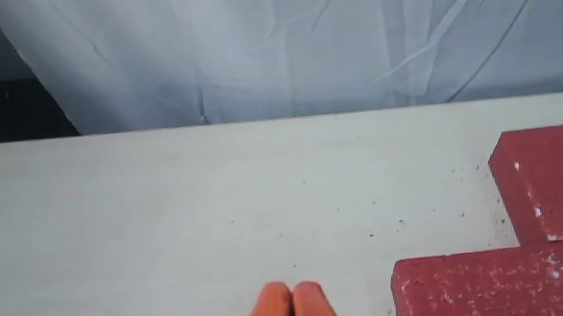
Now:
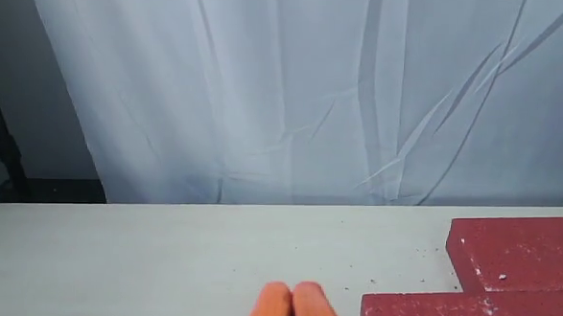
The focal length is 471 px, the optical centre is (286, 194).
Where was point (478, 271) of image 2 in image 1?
[537, 211]
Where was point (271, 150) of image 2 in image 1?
[261, 50]
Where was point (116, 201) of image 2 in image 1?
[77, 122]
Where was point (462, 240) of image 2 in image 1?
[516, 165]
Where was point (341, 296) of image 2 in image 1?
[367, 248]
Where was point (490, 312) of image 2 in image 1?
[556, 274]
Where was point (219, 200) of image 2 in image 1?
[202, 113]
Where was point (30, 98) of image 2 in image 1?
out of view
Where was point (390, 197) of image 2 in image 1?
[416, 93]
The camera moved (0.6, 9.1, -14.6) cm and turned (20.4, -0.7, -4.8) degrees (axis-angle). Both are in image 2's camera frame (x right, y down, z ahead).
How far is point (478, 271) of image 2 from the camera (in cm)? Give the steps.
In image 1: (537, 211)
Lens distortion: small
Corrected for the turn = (537, 211) rotated by (-20.4, 0.7, 4.8) degrees = (558, 414)
Shift in y = 414 - 271 = 143 px
Pixels from centre = 414 - 194 = 220 px
Depth = (focal length × move down - pixels from centre × move ahead) / shift = (471 × 9.1 - 220 × (-14.6)) / 143 = (4286.1 - (-3212)) / 143 = 7498.1 / 143 = 52.4 cm
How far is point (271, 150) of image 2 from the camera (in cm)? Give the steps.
In image 1: (261, 50)
Lens distortion: small
Corrected for the turn = (261, 50) rotated by (-20.4, 0.7, 4.8) degrees = (272, 221)
Shift in y = 221 - 150 = 71 px
Pixels from centre = 221 - 194 = 27 px
Depth = (focal length × move down - pixels from centre × move ahead) / shift = (471 × 9.1 - 27 × (-14.6)) / 71 = (4286.1 - (-394.2)) / 71 = 4680.3 / 71 = 65.9 cm
